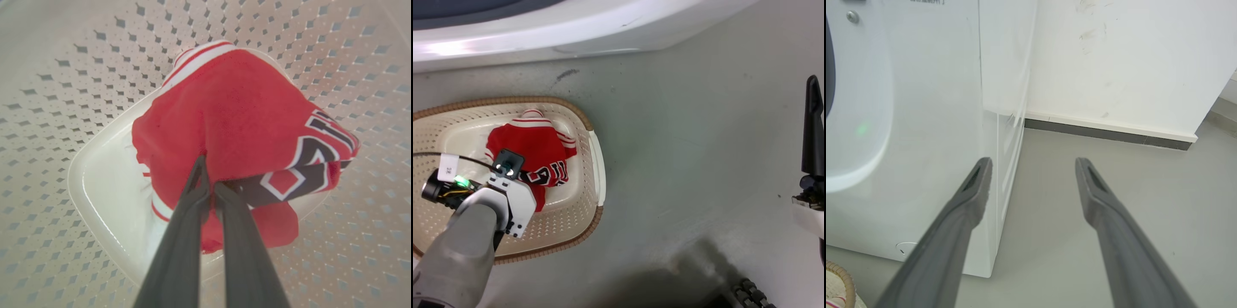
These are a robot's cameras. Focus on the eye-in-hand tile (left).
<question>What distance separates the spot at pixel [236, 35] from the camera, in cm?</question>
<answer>17.5 centimetres</answer>
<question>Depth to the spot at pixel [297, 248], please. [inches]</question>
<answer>7.6 inches</answer>
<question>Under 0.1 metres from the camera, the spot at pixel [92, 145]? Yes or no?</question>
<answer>no</answer>
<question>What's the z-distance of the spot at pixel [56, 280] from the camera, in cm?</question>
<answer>16.6 centimetres</answer>
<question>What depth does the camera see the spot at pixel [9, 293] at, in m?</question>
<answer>0.136 metres</answer>
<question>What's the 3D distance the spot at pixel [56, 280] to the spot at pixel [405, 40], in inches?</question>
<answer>11.0 inches</answer>
